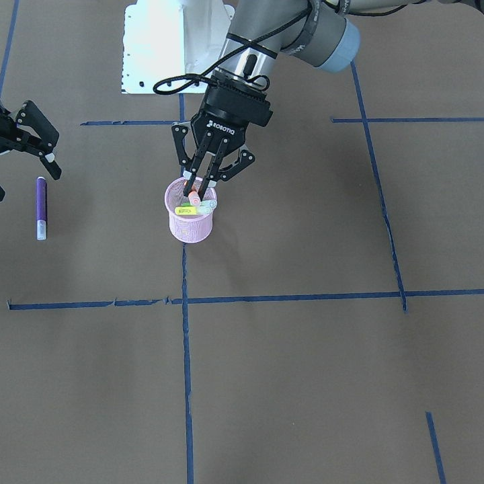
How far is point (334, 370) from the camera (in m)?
0.795
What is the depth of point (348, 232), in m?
0.908
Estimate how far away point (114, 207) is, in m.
0.910
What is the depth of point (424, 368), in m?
0.806
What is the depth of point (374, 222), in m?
0.919
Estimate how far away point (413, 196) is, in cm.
94.6
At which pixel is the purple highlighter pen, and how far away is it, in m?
(42, 199), 0.895 m
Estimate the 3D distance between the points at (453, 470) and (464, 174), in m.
0.574
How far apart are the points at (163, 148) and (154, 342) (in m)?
0.403
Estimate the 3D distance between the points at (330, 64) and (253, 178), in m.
0.307
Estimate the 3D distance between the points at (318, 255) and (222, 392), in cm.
31.0
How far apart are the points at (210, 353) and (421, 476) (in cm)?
38.2
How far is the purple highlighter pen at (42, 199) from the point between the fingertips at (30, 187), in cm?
26.1
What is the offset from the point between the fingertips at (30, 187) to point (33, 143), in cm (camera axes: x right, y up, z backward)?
1.8, 5.4, 3.4
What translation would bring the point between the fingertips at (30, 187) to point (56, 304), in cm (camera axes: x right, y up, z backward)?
-2.3, -18.4, -17.3
